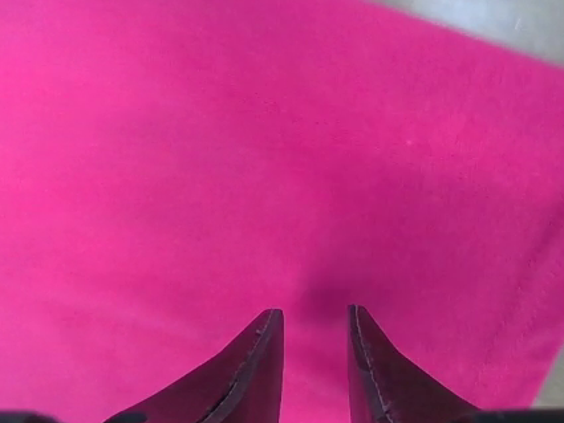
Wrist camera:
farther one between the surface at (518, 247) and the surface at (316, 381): surface at (316, 381)
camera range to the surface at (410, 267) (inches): 6.6
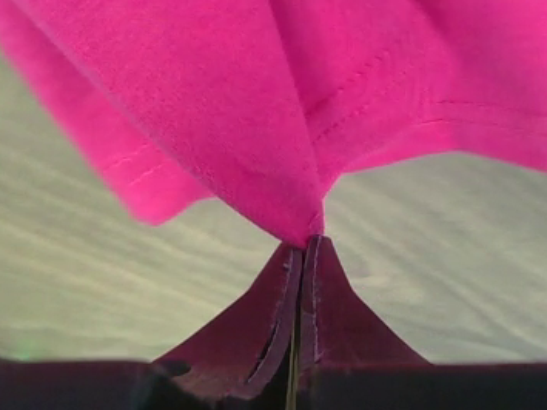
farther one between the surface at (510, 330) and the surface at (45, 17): surface at (510, 330)
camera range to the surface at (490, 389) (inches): 1.3
